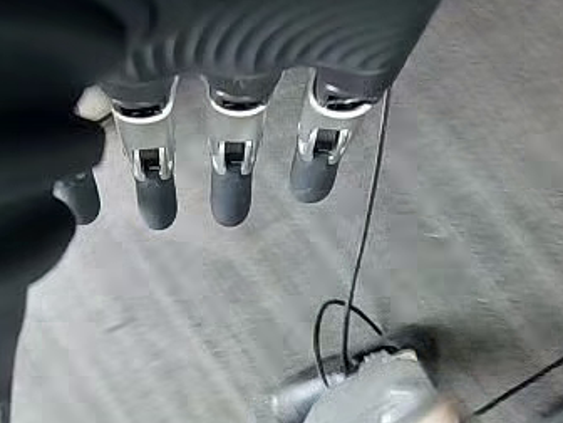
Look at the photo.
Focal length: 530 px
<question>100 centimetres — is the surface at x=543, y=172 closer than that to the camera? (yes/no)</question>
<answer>yes</answer>
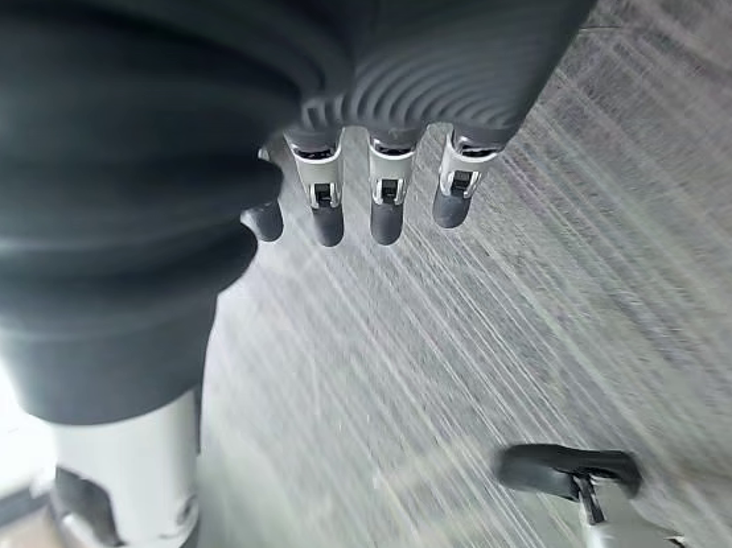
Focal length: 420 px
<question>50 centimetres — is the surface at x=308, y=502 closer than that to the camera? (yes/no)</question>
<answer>no</answer>
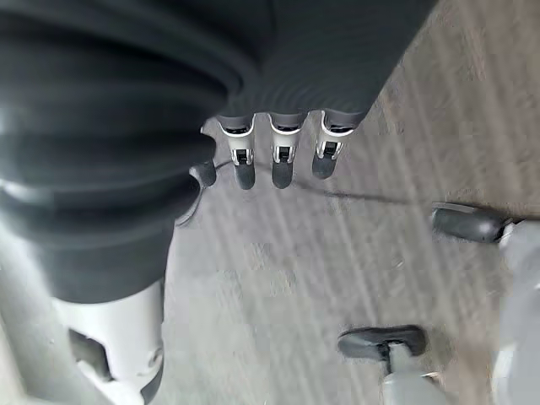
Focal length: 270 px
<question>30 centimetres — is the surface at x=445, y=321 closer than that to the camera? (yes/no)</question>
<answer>no</answer>
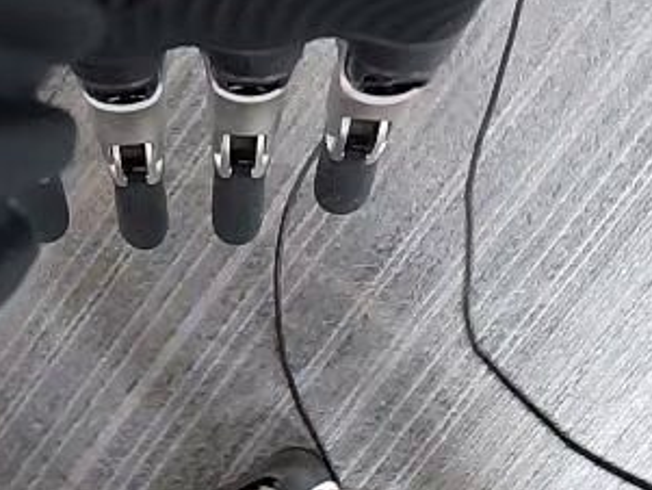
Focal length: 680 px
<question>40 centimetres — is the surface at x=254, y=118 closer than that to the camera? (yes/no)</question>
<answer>yes</answer>
